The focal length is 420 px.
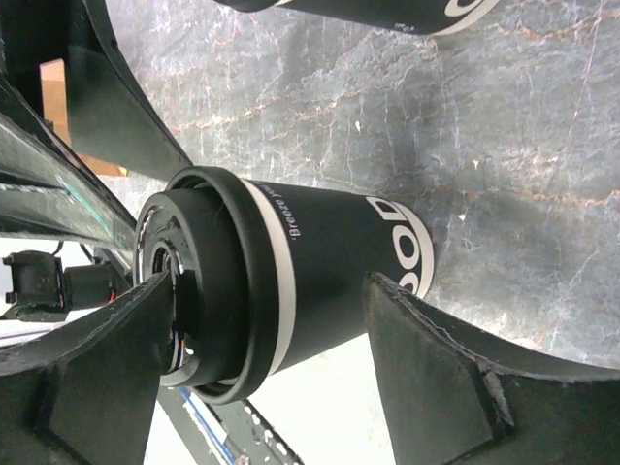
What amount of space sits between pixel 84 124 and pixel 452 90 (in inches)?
7.47

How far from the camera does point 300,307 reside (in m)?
0.13

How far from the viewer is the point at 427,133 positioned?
20.6cm

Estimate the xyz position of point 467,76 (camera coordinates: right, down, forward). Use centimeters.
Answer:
(6.9, -6.9, 19.1)

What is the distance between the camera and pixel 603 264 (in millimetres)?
157

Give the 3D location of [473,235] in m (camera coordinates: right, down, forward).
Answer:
(0.072, 0.001, 0.192)

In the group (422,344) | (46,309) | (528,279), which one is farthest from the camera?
(46,309)

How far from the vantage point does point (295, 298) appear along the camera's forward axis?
0.13m

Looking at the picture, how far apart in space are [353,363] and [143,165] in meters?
0.17

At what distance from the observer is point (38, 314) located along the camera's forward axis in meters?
0.48

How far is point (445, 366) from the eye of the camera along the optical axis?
8.3 cm

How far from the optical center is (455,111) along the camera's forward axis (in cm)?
19.5

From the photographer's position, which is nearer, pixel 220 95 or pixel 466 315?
pixel 466 315

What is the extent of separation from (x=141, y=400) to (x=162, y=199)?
0.06 metres

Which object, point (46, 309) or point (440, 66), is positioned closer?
point (440, 66)

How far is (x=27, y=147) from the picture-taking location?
15.1 cm

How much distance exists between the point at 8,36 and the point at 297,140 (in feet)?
0.54

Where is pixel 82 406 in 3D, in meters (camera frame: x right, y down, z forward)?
(-0.043, 0.033, 0.075)

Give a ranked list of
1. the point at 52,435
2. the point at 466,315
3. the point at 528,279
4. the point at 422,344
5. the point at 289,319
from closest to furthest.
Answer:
the point at 52,435, the point at 422,344, the point at 289,319, the point at 528,279, the point at 466,315

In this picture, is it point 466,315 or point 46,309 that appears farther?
point 46,309

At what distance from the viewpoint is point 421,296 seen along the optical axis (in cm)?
20.1

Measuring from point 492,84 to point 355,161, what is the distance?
80 mm

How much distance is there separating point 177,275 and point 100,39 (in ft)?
0.47
